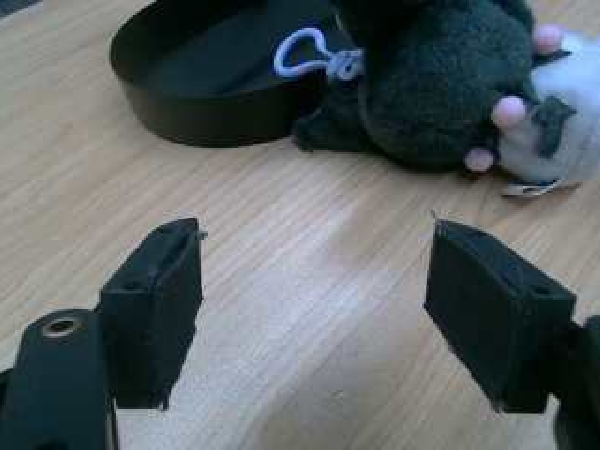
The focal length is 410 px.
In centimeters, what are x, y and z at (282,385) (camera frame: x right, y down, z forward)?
(-0.6, 5.2, 13.2)

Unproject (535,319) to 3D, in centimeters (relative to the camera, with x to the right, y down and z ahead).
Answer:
(3.8, 1.5, 6.8)

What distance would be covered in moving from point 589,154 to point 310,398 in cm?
12.7

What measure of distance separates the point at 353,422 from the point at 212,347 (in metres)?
0.053

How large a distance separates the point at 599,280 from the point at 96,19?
0.396 meters

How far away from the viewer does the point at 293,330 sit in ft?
0.472

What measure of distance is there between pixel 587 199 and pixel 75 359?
185 mm

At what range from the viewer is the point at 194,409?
130 millimetres

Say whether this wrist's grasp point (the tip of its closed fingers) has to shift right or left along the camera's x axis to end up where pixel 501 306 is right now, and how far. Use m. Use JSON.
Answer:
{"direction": "right", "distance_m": 0.032}

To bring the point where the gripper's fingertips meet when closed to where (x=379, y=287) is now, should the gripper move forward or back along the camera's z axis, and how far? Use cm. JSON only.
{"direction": "forward", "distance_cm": 3.8}

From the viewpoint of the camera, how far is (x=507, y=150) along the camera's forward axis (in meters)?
0.158

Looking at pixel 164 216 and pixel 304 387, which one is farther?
pixel 164 216

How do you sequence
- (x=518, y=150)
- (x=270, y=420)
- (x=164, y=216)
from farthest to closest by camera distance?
(x=164, y=216), (x=518, y=150), (x=270, y=420)

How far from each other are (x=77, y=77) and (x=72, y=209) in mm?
137

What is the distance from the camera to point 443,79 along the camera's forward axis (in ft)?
0.462

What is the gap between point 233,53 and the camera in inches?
10.47

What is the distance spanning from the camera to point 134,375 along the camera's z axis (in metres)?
0.071

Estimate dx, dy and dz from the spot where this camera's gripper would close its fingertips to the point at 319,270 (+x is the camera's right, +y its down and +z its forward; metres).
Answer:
(0.005, 0.010, 0.045)

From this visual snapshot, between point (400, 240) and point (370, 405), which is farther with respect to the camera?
point (400, 240)

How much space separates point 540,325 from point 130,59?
0.847ft

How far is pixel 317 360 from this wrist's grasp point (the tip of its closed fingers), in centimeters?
4.4

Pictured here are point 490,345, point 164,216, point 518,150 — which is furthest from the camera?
point 164,216

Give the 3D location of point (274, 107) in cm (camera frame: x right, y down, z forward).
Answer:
(-1.3, -5.7, 19.6)

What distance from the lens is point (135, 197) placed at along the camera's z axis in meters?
0.195

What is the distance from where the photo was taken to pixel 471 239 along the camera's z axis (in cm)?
8.7

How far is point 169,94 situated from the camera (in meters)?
0.193

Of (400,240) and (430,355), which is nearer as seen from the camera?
(430,355)
